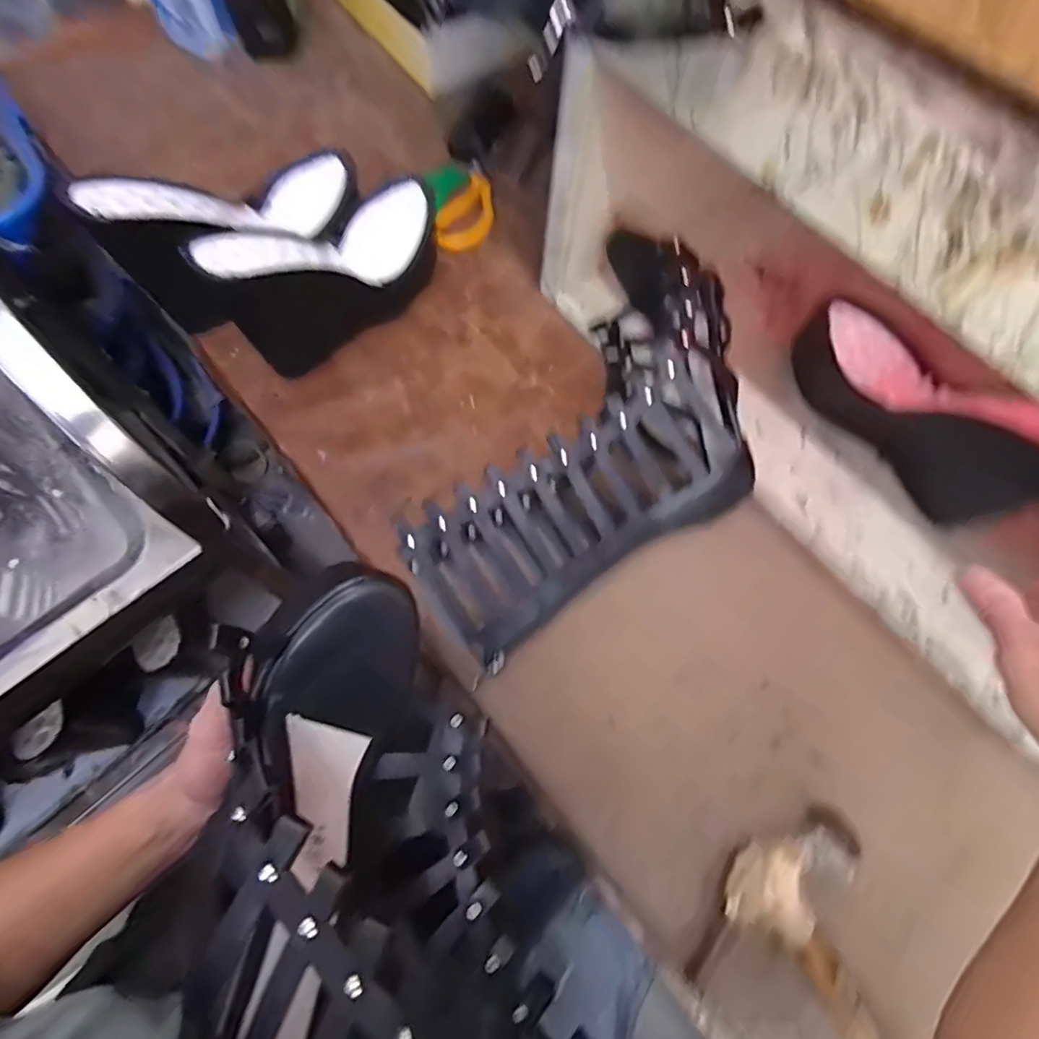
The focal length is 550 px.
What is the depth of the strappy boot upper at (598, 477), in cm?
42.4
